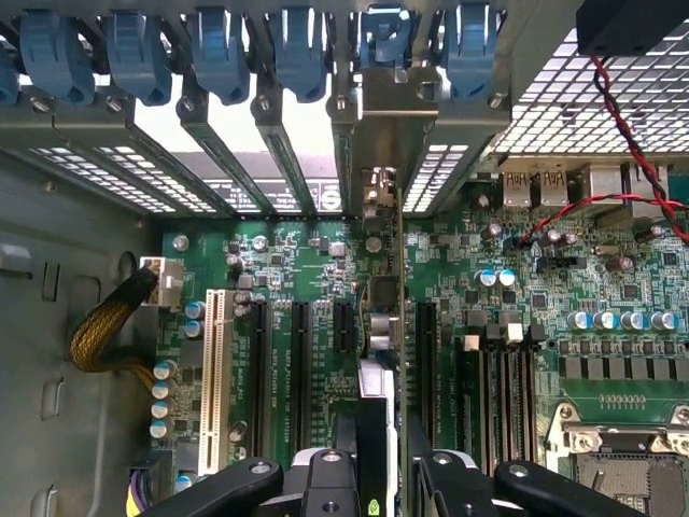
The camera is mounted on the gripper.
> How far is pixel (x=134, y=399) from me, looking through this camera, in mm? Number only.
206
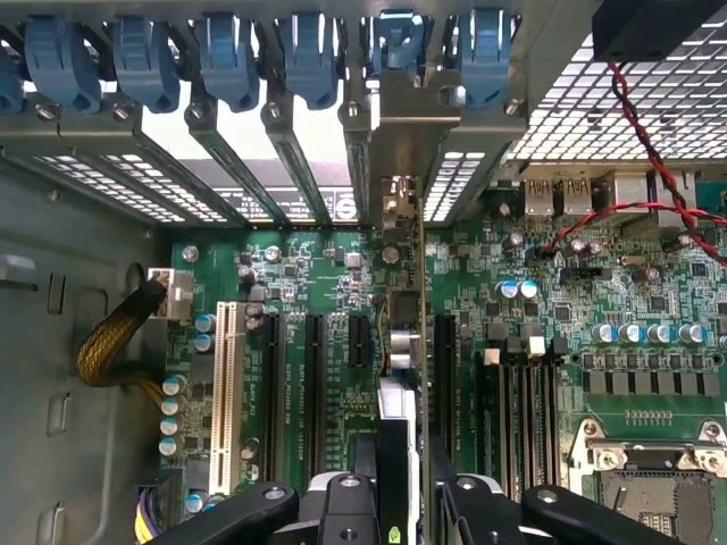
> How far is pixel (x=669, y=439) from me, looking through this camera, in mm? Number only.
207
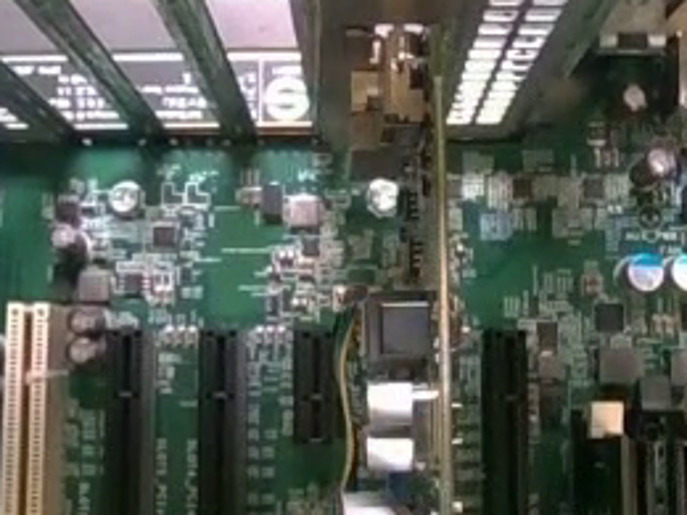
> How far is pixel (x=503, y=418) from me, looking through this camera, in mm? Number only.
226
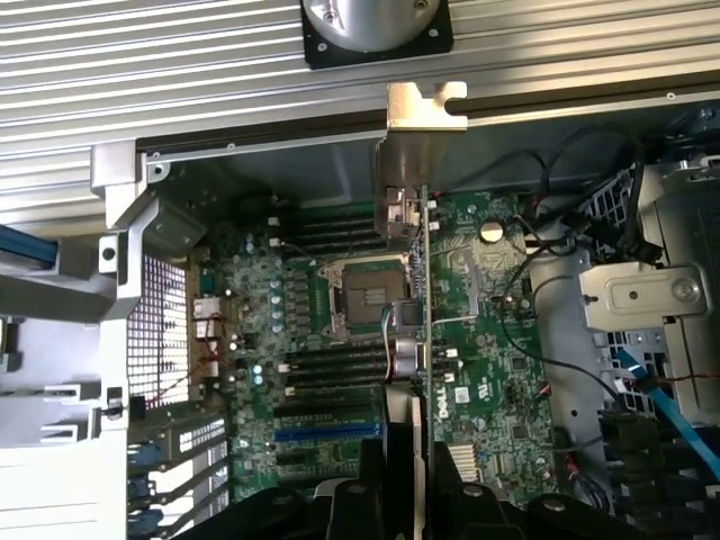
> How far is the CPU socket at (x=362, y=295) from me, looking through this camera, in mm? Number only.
412
